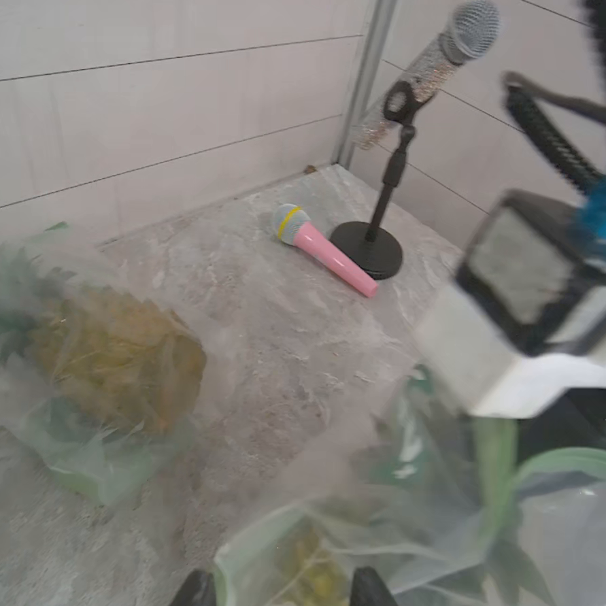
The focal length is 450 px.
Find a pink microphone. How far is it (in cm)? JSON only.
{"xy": [292, 226], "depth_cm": 63.6}
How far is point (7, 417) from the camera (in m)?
0.409
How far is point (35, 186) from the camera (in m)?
0.515
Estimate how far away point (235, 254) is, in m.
0.625
